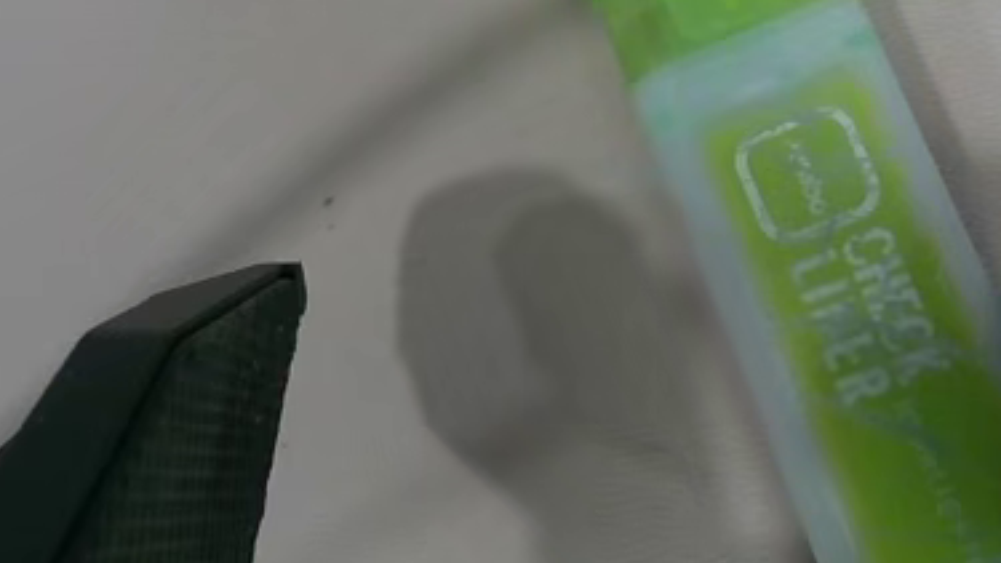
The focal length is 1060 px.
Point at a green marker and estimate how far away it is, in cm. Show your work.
Pixel: (855, 374)
Edge pixels: (736, 348), (973, 251)
Apparent size = sqrt((973 - 736)^2 + (348 - 251)^2) = 256 px
Actual size ≈ 2.4 cm
Depth = focal length * actual size / apparent size = 1060 * 2.4 / 256 = 9.9 cm
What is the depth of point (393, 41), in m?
0.12
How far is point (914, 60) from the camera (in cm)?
11.1
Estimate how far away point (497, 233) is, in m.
0.12
